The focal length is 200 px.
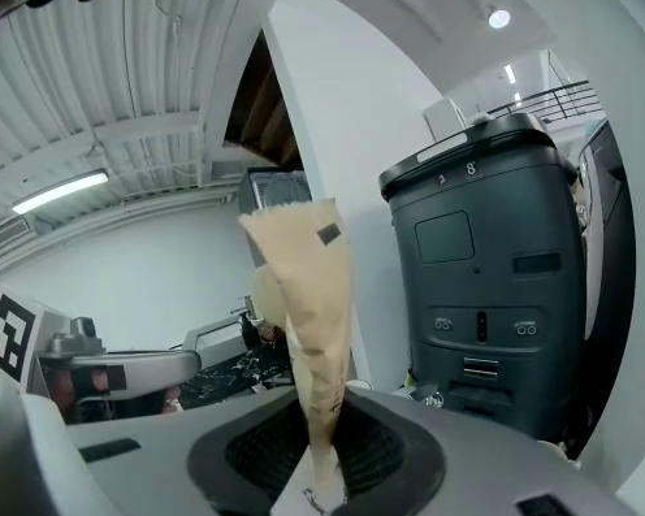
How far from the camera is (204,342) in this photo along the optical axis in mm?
992

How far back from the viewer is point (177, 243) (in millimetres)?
2586

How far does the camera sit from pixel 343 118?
860mm

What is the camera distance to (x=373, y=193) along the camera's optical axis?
2.866ft

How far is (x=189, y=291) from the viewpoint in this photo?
2.548 meters

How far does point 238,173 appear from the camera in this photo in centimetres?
264.6

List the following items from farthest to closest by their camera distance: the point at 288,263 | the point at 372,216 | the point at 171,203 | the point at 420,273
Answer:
the point at 171,203 > the point at 372,216 > the point at 420,273 > the point at 288,263

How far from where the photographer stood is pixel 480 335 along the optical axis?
1.386ft

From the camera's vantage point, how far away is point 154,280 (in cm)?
230.6

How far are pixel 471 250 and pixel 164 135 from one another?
9.117 feet

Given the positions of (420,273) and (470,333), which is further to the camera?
(420,273)

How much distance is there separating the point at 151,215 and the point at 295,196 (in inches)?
96.47

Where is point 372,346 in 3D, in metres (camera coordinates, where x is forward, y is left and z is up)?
(0.737, -0.208, -0.358)

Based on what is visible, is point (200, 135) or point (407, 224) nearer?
point (407, 224)

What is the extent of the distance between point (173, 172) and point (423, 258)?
3235 millimetres

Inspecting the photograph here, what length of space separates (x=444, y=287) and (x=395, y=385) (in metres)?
0.591

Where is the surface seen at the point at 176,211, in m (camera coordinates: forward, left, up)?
(2.650, 2.254, 0.793)
